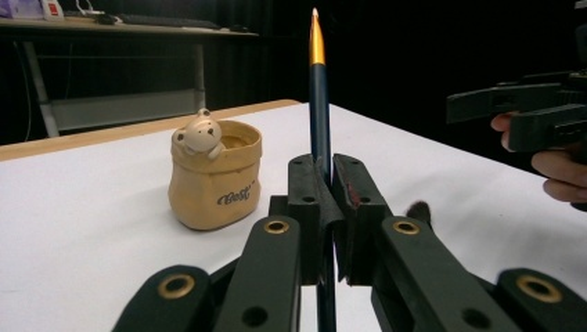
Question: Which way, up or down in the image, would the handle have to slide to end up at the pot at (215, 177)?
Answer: down

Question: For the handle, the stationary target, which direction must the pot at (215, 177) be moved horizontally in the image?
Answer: right

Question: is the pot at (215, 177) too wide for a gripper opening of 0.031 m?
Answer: yes

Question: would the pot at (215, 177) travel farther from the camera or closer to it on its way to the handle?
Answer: closer

